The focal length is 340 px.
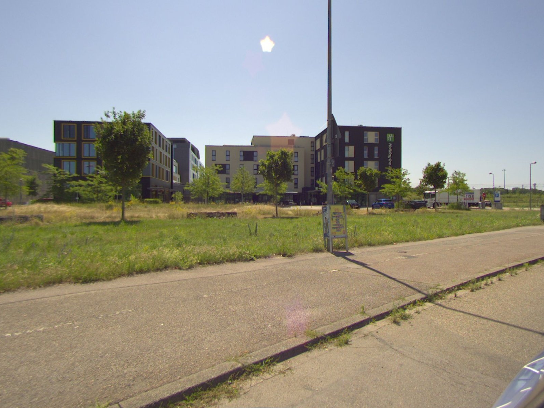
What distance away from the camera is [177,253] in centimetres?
745

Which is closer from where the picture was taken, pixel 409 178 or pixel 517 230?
pixel 517 230

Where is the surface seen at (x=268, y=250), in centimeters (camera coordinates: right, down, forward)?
(-9, 111, 835)

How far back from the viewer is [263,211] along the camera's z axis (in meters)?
31.0

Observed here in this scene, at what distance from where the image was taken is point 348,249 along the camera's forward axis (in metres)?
9.40

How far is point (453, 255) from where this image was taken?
28.4 ft

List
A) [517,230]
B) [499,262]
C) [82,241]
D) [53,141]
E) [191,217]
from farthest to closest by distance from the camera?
[53,141], [191,217], [517,230], [82,241], [499,262]

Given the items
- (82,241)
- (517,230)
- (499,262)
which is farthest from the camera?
(517,230)

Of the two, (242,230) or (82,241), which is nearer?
(82,241)

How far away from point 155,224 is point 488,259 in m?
13.6

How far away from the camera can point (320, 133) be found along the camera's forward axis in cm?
7740

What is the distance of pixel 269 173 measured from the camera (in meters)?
27.3

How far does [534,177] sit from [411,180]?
2079 cm

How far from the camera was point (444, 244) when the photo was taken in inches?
434

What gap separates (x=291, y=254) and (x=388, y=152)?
224 ft

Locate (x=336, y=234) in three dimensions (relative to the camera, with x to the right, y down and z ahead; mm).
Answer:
(1760, 798, 9244)

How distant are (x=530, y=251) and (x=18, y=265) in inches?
479

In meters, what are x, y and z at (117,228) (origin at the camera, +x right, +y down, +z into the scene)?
(-6.73, 1.02, 14.54)

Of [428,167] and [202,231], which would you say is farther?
[428,167]

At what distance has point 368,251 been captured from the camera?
9332mm

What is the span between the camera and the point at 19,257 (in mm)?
7307

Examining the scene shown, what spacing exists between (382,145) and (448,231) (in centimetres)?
6101

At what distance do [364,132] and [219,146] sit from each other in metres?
31.9
